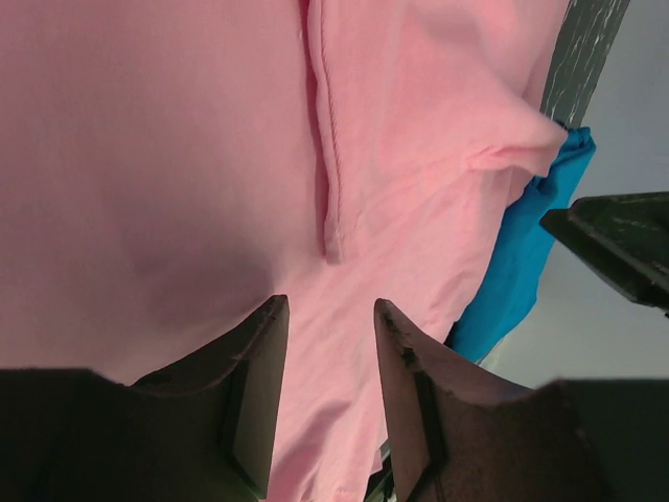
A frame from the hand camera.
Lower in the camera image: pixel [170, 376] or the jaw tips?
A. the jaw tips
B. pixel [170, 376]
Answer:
B
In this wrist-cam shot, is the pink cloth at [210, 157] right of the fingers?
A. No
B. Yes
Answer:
A
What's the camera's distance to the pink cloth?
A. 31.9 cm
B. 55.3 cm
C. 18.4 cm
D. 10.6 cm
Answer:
D
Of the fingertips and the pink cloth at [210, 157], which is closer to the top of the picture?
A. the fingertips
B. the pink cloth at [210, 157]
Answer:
B
